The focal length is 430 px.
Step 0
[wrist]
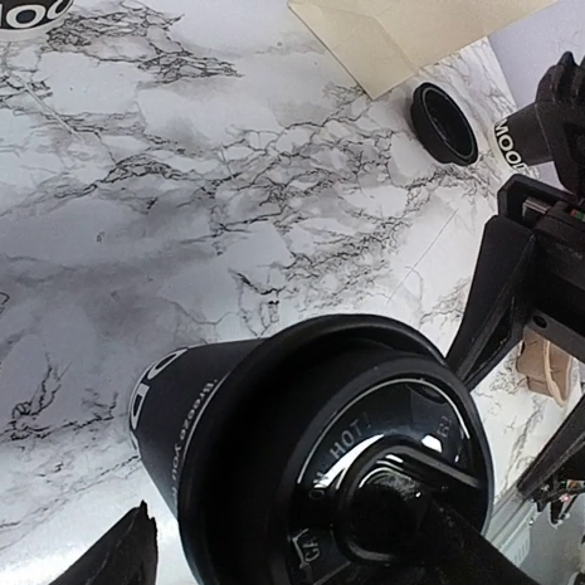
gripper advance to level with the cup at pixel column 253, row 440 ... 1.1 cm
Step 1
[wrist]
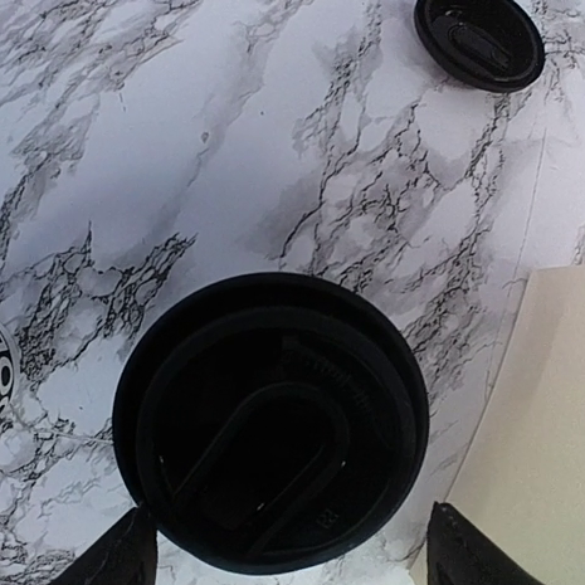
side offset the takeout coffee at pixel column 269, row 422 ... left by 0.5 cm
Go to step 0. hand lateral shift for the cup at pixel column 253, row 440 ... left by 0.9 cm
